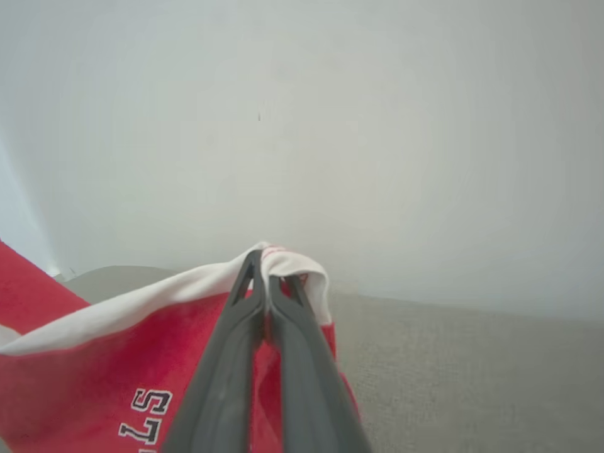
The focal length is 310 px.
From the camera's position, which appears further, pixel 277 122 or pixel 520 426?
pixel 277 122

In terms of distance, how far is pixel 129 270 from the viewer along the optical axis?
0.596 m

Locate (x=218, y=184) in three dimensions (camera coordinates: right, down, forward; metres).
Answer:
(-0.178, -0.090, 0.649)

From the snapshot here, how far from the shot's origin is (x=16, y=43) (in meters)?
0.750

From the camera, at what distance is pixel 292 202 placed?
1.959 ft

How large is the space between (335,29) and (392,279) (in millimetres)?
415

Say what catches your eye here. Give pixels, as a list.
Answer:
- garment (63, 371)

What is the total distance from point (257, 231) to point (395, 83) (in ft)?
1.191

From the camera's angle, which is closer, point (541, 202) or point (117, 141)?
point (541, 202)

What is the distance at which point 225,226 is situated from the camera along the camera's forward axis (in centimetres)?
67.8

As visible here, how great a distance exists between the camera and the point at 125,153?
28.49 inches

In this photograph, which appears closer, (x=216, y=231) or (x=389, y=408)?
(x=389, y=408)

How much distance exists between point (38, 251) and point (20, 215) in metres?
0.139

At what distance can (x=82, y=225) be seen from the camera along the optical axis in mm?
886

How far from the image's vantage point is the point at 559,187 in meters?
0.440

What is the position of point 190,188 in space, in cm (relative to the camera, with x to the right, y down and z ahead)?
(-24.9, -8.5, 68.0)

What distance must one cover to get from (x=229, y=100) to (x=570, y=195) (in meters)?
0.551

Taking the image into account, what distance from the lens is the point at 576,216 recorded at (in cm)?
44.2
